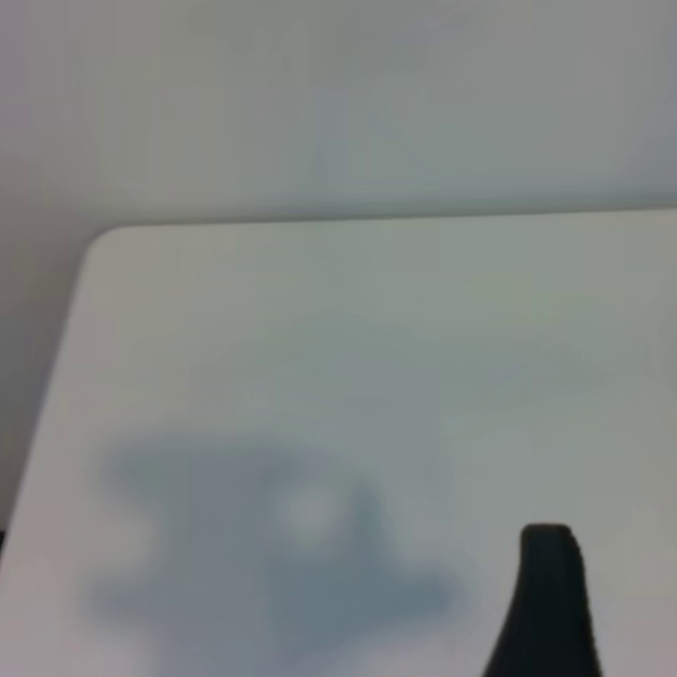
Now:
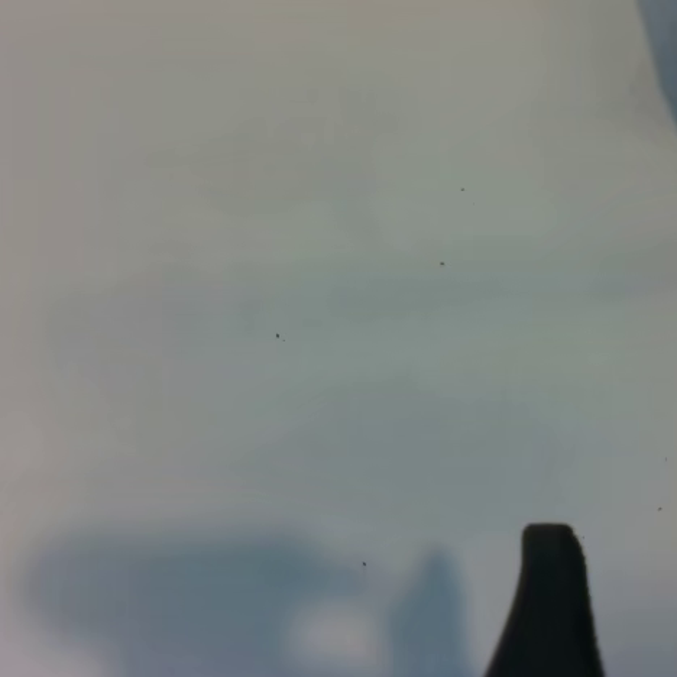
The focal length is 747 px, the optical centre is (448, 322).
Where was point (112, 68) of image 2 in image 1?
[297, 351]
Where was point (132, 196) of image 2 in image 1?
[307, 476]
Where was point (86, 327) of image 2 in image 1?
[270, 594]
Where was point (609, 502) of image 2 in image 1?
out of view
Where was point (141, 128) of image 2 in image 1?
[316, 411]
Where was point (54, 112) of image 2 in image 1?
[253, 390]
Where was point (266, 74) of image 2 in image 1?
[413, 368]
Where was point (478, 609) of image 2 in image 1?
out of view
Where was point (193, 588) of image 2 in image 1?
out of view
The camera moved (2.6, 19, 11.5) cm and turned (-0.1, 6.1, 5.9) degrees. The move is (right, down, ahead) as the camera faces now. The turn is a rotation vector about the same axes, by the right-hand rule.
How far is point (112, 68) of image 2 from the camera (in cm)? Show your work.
In image 1: (297, 351)
Lens distortion: small
Without the rotation = (297, 351) rotated by (0.1, -6.1, -5.9) degrees = (216, 370)
Disparity in y = 370 - 68 = 302 px
Pixels from centre = 370 - 322 = 48 px
Depth = (focal length × move down - pixels from centre × move ahead) / disparity = (747 × 19 - 48 × 11.5) / 302 = (14193 - 552) / 302 = 13641 / 302 = 45.2 cm
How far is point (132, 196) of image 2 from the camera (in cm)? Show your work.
In image 1: (307, 476)
Lens distortion: small
Without the rotation = (307, 476) rotated by (0.1, -6.1, -5.9) degrees = (240, 497)
Disparity in y = 497 - 196 = 301 px
Pixels from centre = 497 - 322 = 175 px
Depth = (focal length × move down - pixels from centre × move ahead) / disparity = (747 × 19 - 175 × 11.5) / 301 = (14193 - 2012.5) / 301 = 12180.5 / 301 = 40.5 cm
